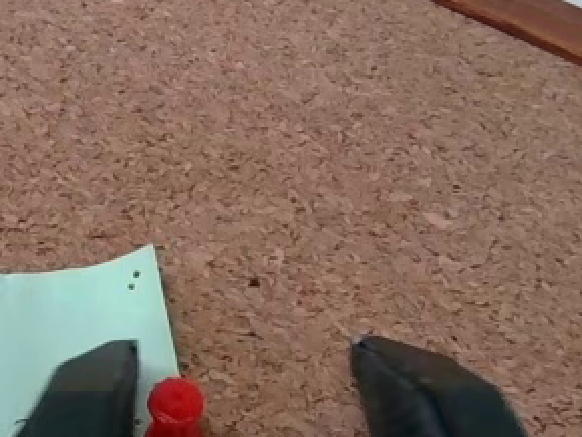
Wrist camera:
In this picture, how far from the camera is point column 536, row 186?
It's roughly 153 millimetres from the lens.
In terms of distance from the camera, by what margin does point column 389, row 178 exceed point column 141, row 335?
Looks like 37 millimetres.
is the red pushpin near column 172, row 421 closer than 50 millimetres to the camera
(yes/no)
no
